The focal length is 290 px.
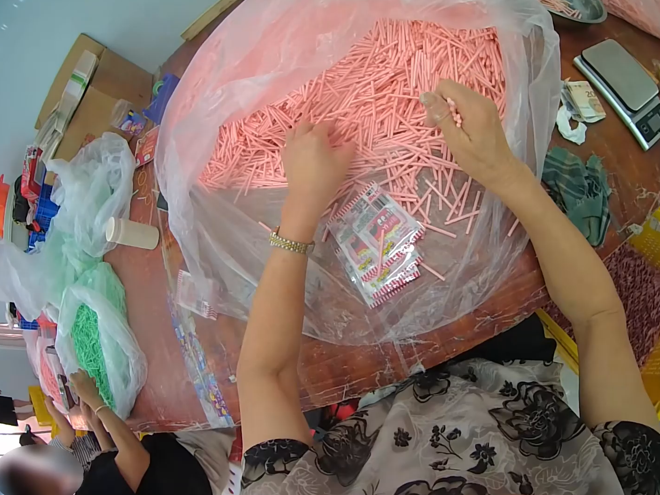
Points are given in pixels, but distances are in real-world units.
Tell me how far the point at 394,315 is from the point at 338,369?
11.7 cm

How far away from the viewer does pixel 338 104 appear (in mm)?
405

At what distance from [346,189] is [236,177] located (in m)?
0.217

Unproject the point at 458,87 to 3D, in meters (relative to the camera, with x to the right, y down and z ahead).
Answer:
(0.114, -0.143, 0.207)

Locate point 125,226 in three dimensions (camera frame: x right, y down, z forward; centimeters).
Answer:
(-45.7, -4.2, 51.6)

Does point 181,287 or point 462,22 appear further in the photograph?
point 181,287

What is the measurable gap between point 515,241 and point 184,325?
60.9cm

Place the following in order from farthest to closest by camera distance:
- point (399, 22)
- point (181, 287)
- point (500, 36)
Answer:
point (181, 287)
point (399, 22)
point (500, 36)

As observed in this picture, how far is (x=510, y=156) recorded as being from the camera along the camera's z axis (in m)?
0.237

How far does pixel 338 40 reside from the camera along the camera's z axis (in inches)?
12.14

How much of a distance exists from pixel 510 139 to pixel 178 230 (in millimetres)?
477

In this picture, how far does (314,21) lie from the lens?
0.286 m

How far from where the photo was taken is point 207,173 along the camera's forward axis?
51.8 cm

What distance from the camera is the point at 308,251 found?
346 millimetres

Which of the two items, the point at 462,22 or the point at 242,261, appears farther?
the point at 242,261

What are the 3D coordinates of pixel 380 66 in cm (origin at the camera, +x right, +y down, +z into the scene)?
(7.3, -27.1, 36.3)

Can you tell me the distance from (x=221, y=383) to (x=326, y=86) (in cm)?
55.8

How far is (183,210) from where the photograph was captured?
377 mm

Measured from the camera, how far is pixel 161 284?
1.905ft

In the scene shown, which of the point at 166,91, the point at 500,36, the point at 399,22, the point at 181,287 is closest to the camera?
the point at 500,36

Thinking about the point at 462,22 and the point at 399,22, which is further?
the point at 399,22

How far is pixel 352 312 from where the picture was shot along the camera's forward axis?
1.275 feet

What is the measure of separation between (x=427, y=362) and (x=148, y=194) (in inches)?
30.17
